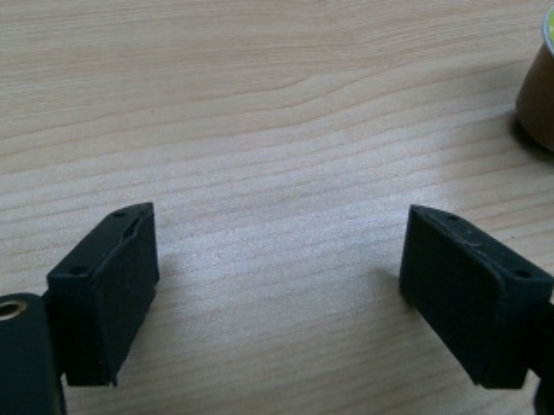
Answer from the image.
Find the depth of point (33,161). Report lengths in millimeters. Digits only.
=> 120
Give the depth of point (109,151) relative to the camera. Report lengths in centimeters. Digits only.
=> 12.5
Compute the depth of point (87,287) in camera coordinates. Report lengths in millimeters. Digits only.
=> 60
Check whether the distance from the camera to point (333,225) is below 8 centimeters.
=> No.
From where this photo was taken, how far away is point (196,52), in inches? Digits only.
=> 6.0
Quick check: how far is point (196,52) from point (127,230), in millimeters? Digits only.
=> 103
